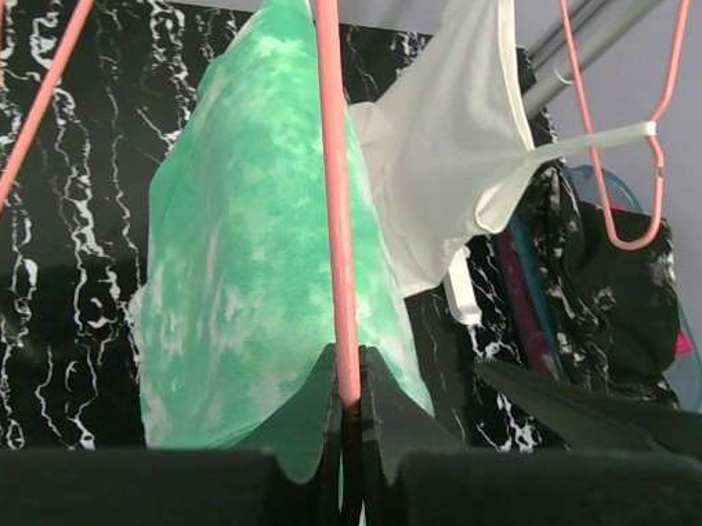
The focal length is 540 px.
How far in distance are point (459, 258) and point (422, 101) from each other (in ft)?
0.670

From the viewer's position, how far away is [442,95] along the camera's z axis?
21.58 inches

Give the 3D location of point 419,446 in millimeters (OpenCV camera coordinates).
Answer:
(10, 27, 79)

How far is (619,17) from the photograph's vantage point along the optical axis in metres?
0.448

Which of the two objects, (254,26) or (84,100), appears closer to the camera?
(254,26)

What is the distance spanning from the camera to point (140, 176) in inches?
23.10

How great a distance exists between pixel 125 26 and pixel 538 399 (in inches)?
25.47

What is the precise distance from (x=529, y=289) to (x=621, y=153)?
32.7cm

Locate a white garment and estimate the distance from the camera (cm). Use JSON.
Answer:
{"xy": [452, 149], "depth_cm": 52.3}

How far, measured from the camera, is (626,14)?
443 millimetres

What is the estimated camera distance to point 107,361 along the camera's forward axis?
50.7 centimetres

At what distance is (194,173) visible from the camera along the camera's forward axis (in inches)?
8.91

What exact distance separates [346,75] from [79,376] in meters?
0.507

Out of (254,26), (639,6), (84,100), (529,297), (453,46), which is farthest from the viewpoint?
(529,297)

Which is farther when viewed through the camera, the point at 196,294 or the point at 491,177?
the point at 491,177

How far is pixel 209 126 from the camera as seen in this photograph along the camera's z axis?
224 millimetres

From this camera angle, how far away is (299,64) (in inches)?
8.96

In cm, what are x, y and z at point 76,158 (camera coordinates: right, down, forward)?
(-28.4, -10.8, 56.7)
